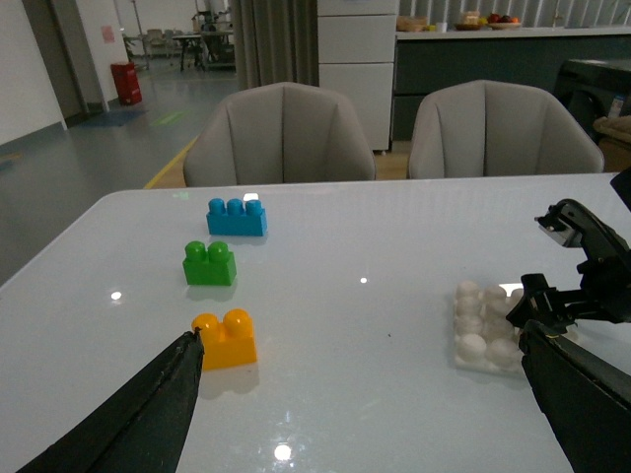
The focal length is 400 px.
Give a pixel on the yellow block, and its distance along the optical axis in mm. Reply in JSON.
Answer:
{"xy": [225, 338], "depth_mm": 405}

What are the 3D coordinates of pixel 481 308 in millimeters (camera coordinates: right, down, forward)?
(197, 79, 465)

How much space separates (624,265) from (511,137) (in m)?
0.795

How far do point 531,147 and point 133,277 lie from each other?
0.991 metres

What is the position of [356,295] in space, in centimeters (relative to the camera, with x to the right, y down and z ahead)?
(5.5, 7.1, 52.9)

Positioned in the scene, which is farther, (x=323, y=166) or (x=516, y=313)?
(x=323, y=166)

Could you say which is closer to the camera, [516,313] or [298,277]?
[516,313]

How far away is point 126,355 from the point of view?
0.445m

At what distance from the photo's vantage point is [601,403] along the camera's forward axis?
0.246 feet

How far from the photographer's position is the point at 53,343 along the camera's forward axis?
0.472 meters

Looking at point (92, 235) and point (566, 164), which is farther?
point (566, 164)

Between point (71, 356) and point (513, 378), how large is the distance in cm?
48.4

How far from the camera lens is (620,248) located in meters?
0.338

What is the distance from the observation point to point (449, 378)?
39.9cm

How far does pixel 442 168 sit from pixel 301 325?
0.705 m

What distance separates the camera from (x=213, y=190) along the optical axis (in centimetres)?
89.2

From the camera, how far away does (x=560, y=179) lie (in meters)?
0.874

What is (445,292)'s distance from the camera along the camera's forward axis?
527 millimetres
